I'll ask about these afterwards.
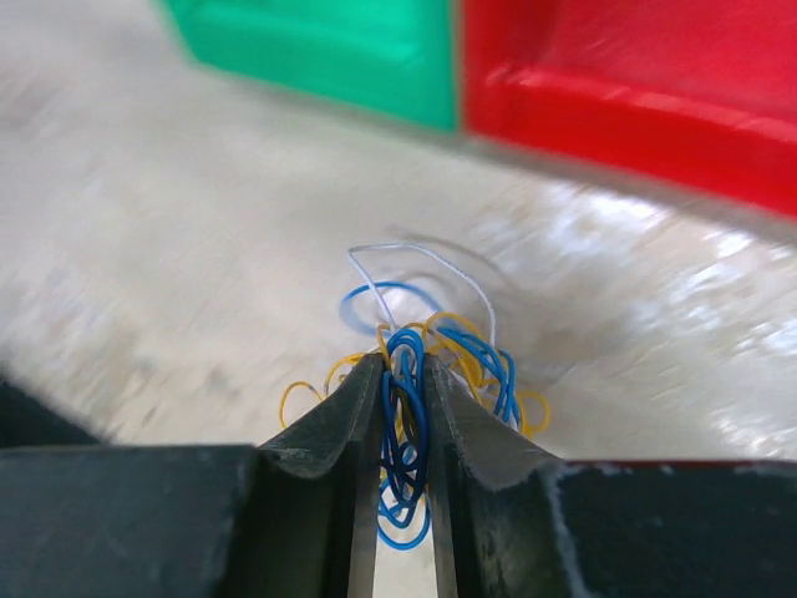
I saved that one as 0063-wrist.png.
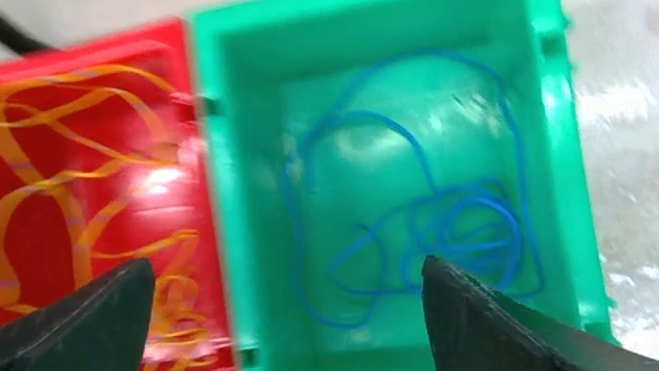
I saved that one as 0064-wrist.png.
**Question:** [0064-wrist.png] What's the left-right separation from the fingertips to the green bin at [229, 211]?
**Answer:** left 2.0 cm

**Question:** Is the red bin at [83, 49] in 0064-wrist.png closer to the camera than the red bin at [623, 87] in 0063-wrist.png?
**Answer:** no

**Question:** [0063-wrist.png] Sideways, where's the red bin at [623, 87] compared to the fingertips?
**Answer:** right 5.8 cm

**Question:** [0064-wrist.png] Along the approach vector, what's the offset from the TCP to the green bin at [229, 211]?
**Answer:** 4.0 cm

